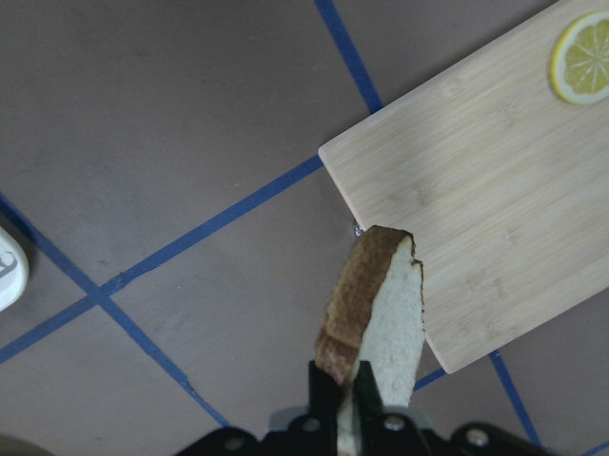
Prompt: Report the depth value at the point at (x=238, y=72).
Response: The point at (x=238, y=72) has a depth from the camera of 27.2 centimetres.

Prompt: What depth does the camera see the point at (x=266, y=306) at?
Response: The point at (x=266, y=306) appears at a camera distance of 34.7 centimetres.

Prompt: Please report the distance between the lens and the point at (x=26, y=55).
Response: Along the camera's viewing axis, the point at (x=26, y=55) is 24.9 centimetres out.

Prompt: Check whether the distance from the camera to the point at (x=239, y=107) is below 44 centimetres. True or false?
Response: true

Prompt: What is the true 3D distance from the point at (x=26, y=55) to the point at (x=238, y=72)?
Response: Taking depth into account, the point at (x=26, y=55) and the point at (x=238, y=72) are 12.0 centimetres apart.

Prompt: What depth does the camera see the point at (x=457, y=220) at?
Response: Looking through the camera, the point at (x=457, y=220) is about 32.6 centimetres away.

